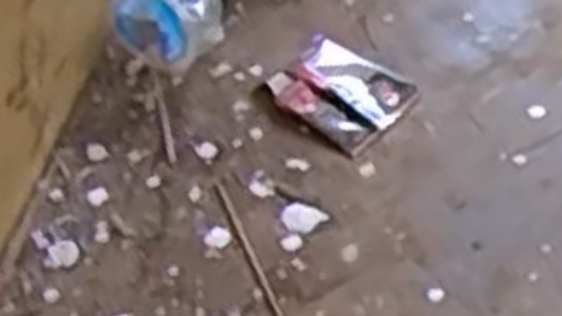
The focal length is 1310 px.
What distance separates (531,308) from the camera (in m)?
0.820

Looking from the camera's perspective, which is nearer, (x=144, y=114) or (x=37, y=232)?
(x=37, y=232)

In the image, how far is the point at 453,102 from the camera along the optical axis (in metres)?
0.956

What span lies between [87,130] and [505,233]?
0.303 m

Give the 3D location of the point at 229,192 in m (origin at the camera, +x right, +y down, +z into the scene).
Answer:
(-0.036, 0.024, 0.893)

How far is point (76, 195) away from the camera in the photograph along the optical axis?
2.908 ft

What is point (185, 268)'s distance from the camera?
0.847m

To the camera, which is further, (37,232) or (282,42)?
(282,42)

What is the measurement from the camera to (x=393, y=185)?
896 mm

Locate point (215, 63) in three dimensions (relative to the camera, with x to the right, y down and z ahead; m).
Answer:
(-0.049, -0.070, 0.967)

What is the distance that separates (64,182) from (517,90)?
337 mm

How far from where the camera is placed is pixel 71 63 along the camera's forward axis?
35.43 inches

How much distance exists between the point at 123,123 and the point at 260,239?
14.8cm

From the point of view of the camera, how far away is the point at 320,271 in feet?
2.756

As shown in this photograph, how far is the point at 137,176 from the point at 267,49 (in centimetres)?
15.3

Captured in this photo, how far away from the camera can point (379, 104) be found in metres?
0.946

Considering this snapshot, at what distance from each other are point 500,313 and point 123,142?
0.293m

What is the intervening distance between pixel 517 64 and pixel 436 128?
97 mm

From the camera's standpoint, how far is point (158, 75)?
0.959m

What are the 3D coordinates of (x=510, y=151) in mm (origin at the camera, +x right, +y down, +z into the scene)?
(162, -5, 920)
